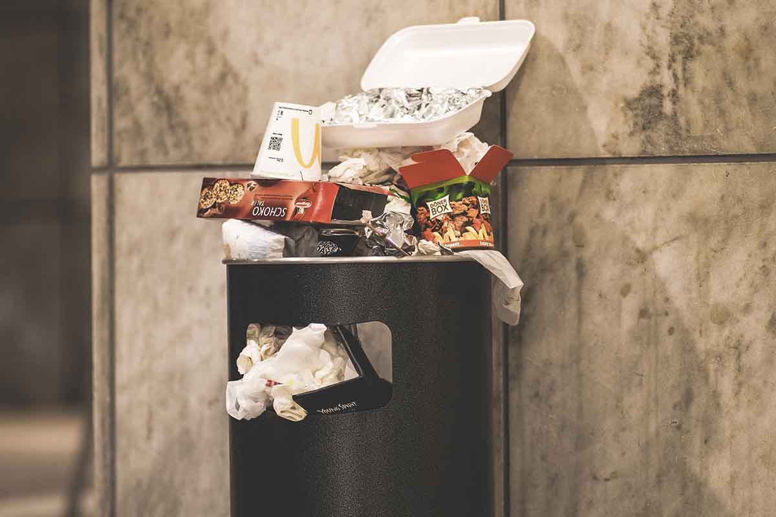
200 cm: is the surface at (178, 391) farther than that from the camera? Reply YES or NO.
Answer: NO
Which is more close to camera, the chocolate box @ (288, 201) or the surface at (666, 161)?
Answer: The chocolate box @ (288, 201) is in front.
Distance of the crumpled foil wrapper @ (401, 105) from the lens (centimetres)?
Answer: About 119.2 cm from the camera.
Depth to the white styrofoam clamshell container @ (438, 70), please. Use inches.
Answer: Maybe 53.9 in.
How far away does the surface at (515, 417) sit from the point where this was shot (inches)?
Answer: About 53.9 in.
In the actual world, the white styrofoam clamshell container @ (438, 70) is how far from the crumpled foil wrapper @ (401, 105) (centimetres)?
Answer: It's about 20.1 cm.
